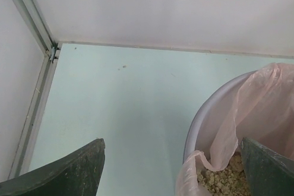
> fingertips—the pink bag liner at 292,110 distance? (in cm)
Approx. 17.7 centimeters.
